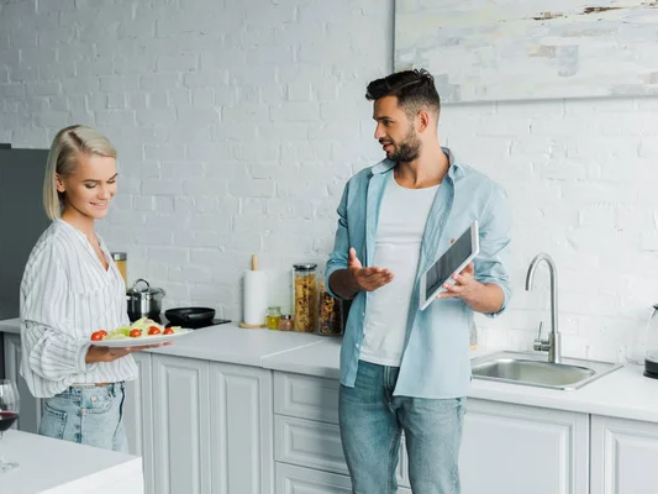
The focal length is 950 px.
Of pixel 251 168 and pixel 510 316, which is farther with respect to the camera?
pixel 251 168

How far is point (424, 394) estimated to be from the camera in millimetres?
2702

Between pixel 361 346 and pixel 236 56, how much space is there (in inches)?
72.0

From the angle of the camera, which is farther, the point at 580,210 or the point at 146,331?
the point at 580,210

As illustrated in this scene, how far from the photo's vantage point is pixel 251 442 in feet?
11.4

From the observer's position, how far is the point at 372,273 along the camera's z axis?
2.65 m

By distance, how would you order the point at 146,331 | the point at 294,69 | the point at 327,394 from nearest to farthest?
the point at 146,331, the point at 327,394, the point at 294,69

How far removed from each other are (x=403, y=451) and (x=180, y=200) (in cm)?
183

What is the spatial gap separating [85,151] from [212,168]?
177cm

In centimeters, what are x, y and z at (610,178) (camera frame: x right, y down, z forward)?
(97, -24, 329)

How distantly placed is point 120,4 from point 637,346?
112 inches

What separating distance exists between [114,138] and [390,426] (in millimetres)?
2400

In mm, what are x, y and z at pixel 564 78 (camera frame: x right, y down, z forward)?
(818, -585, 3303)

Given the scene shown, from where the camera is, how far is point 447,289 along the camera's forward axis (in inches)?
101

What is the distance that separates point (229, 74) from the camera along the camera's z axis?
4204 mm

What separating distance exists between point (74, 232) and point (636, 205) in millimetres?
1879

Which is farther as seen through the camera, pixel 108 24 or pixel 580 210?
pixel 108 24

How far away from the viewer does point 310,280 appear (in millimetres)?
3939

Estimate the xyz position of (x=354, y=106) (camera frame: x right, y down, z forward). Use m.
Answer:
(0.11, -0.57, 3.85)

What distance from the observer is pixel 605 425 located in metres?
2.71

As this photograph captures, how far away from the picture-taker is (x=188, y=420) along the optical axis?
3.65m

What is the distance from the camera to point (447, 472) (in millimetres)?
2727

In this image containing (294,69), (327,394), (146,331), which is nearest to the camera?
(146,331)
